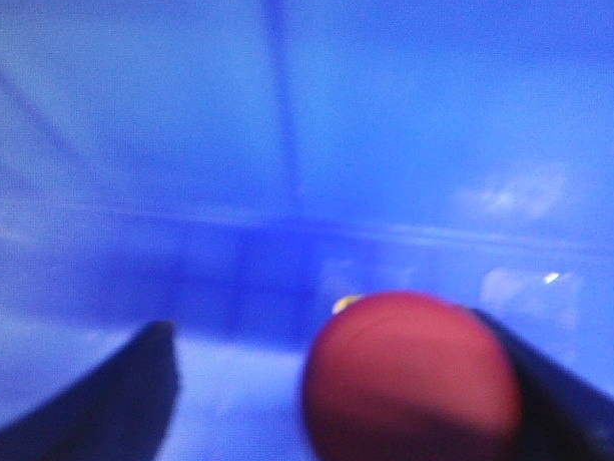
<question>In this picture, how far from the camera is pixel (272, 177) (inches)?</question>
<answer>5.5 inches</answer>
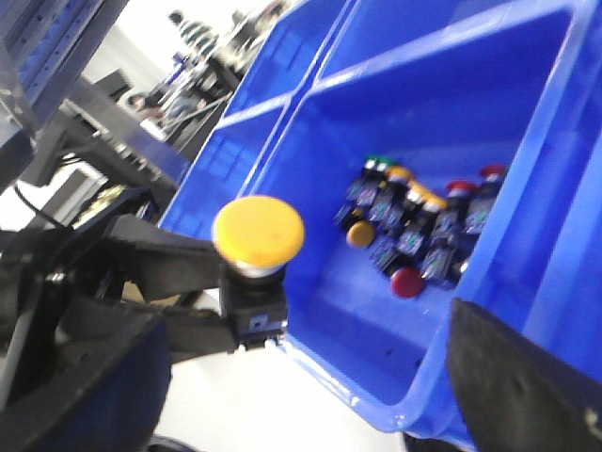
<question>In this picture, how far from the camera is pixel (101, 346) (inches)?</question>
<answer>3.8 inches</answer>
